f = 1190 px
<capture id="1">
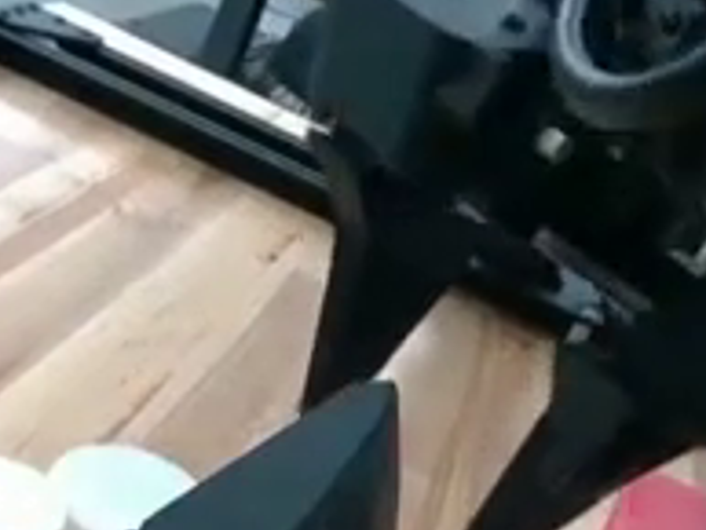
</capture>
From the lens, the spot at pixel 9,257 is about 58.0 cm away.
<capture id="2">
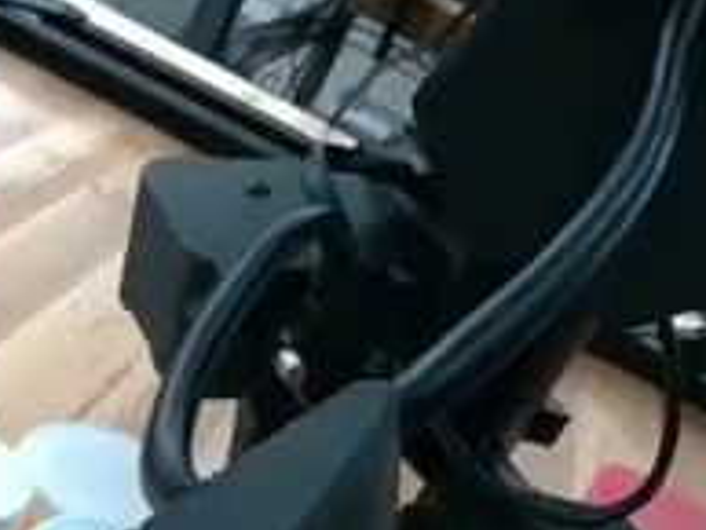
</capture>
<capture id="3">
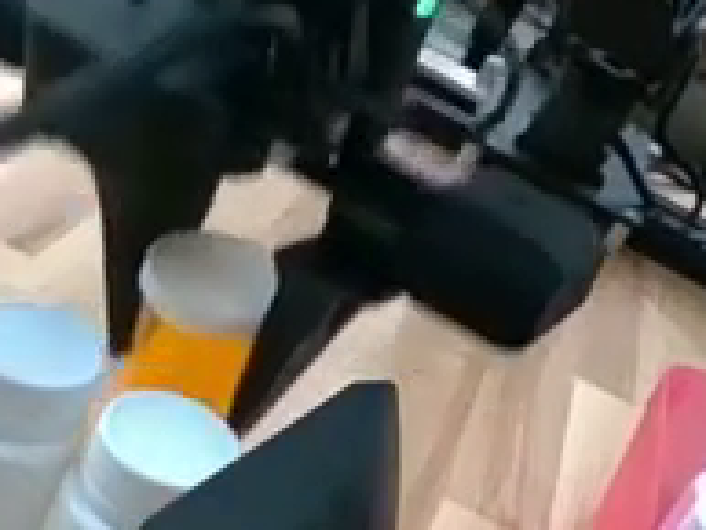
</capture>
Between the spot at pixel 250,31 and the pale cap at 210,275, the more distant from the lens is the pale cap at 210,275.
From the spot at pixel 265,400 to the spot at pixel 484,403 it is 19.4 cm.
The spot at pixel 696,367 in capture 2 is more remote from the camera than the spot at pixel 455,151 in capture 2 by 57.6 cm.
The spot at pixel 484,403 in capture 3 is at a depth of 51.9 cm.
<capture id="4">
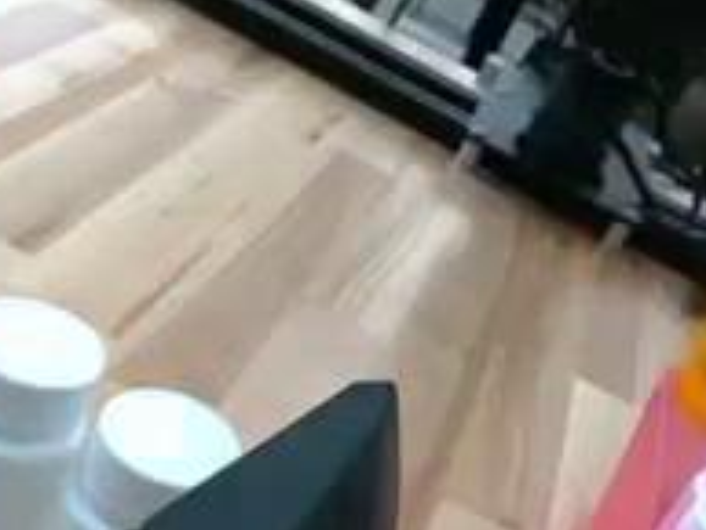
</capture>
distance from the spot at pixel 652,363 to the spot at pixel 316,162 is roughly 21.3 cm
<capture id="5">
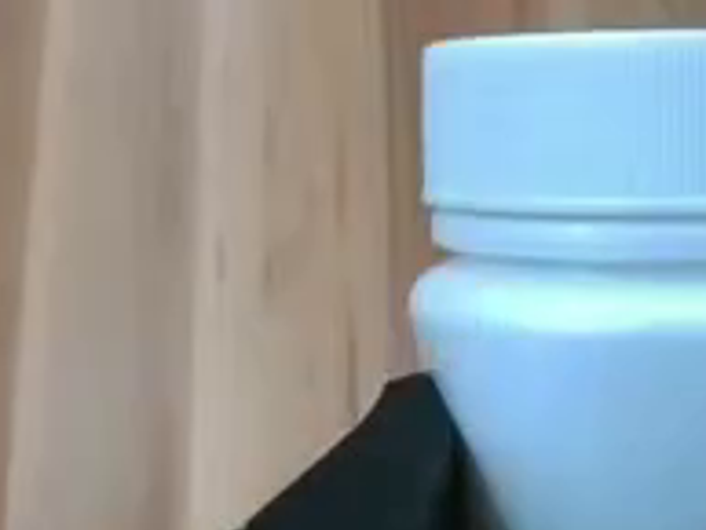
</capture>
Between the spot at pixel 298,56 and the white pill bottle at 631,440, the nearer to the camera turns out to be the white pill bottle at 631,440.
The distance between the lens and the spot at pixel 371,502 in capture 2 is 9.4 cm.
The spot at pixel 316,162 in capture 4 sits 65.6 cm from the camera.
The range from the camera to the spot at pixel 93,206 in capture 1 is 66.4 cm.
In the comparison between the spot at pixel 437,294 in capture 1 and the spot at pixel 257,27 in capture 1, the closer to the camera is the spot at pixel 437,294 in capture 1.
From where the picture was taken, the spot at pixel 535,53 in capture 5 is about 8.9 cm away.
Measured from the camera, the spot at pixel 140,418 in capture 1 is 50.3 cm away.
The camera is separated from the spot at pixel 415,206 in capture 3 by 29.4 cm.
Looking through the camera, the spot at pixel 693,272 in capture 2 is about 19.1 cm away.
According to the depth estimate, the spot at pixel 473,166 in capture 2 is 19.0 cm from the camera.
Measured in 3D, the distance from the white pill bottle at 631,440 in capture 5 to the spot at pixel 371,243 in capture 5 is 27.4 cm.
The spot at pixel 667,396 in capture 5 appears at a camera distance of 8.6 cm.
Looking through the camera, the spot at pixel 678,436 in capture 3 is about 47.4 cm away.
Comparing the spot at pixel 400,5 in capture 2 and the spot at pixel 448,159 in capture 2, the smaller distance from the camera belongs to the spot at pixel 448,159 in capture 2.
